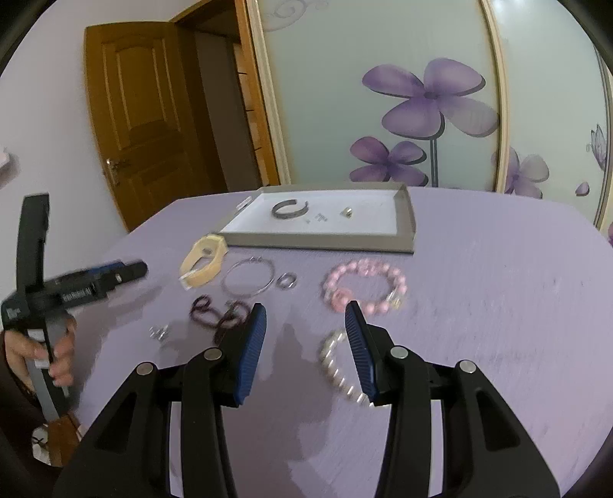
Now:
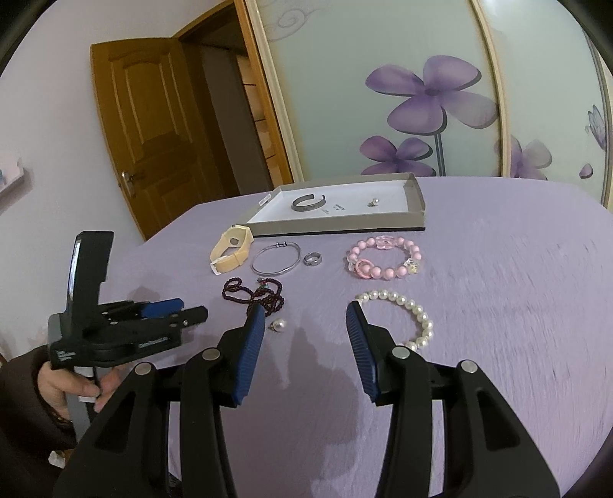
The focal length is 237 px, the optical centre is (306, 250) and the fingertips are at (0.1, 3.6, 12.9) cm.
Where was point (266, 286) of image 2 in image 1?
[235, 310]
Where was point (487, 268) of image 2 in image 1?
[476, 306]
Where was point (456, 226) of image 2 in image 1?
[447, 251]
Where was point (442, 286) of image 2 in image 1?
[425, 327]
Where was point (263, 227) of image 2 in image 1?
[238, 237]
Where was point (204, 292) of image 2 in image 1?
[173, 309]
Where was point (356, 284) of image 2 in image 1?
[331, 317]
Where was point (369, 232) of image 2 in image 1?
[352, 252]
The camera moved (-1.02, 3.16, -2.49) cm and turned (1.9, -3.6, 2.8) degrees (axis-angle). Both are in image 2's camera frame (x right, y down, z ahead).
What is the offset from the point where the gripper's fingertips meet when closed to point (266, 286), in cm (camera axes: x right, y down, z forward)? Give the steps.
Same point in image 1: (235, 310)
Lens distortion: too large to triangulate
Depth by eye ≈ 24.8 cm
Right of the camera = (x - centre x) · depth / focal length = (266 - 306) · 24.8 / 237 = -4.2 cm
Down from the camera = (y - centre y) · depth / focal length = (286 - 250) · 24.8 / 237 = 3.8 cm
From the fingertips = (right, down, depth) - fingertips = (-4.2, 3.8, 24.8) - (0.1, 3.6, 12.9) = (-4.3, 0.2, 11.9) cm
Between the fingers? no
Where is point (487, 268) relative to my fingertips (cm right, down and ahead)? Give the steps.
Same point in image 1: (476, 306)
Lens distortion: too large to triangulate
Depth by eye ≈ 18.6 cm
Right of the camera ≈ 18.3 cm
Down from the camera ≈ 1.9 cm
From the fingertips = (right, down, depth) - fingertips = (18.3, 1.9, 18.6) - (0.1, 3.6, 12.9) = (18.2, -1.7, 5.7) cm
Between the fingers? no
